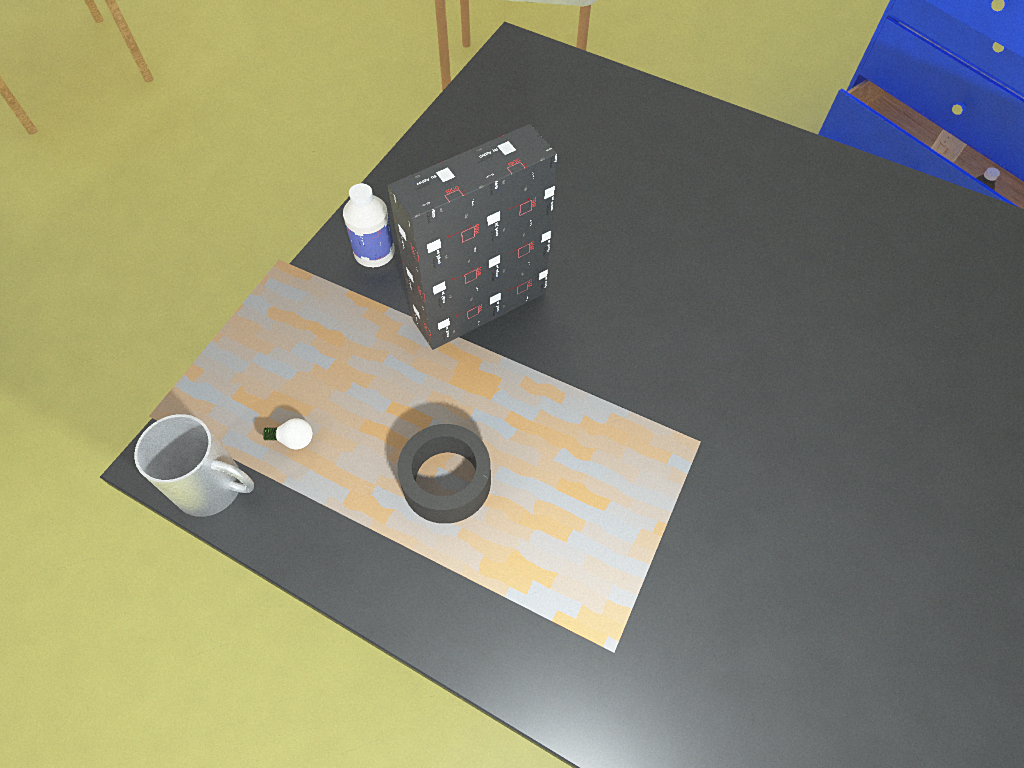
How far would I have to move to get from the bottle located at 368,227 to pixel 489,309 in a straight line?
approx. 19.7 centimetres

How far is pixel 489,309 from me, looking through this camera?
approx. 100.4 centimetres

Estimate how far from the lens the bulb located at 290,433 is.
approx. 90.3 centimetres

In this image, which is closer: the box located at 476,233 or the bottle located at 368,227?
the box

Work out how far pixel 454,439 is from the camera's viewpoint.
approx. 89.5 centimetres

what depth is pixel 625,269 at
approx. 107.8 centimetres

